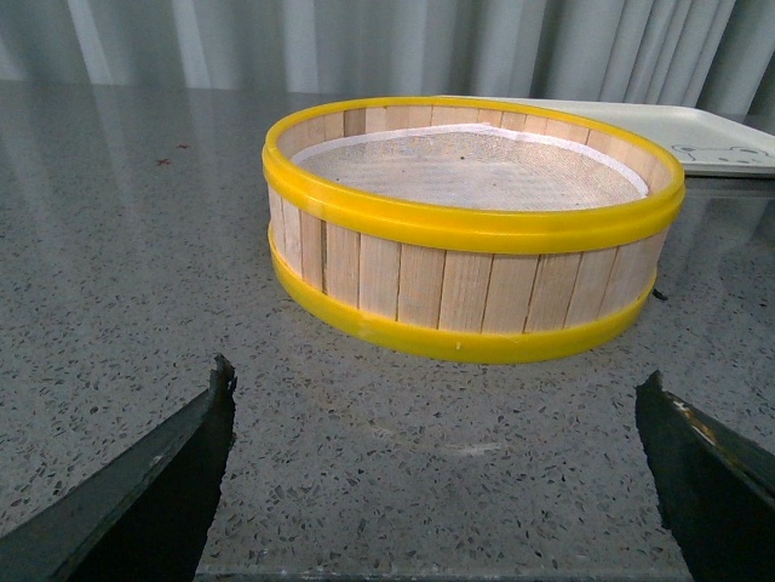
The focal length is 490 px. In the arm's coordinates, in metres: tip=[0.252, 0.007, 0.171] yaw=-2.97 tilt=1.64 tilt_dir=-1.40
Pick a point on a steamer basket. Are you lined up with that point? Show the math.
Steamer basket: pixel (415, 278)
Where the gripper would land if lowered straight down: (414, 577)
Offset right in the picture ≈ 0.004 m
Offset up in the picture ≈ 0.091 m
Picture right, in the arm's axes = (cos(yaw), sin(yaw)) = (cos(-2.97), sin(-2.97)) = (-0.985, -0.171)
Picture up, in the arm's axes = (-sin(yaw), cos(yaw)) = (0.171, -0.985)
Move = offset right × picture right + offset up × picture up = 0.004 × (-0.985, -0.171) + 0.091 × (0.171, -0.985) = (0.012, -0.090) m
New position = tip + move = (0.252, 0.007) + (0.012, -0.090) = (0.264, -0.083) m
Distance to move = √(0.012² + (-0.090)²) = 0.091 m
Lined up (within 0.02 m)? 0.091 ≥ 0.02, so no
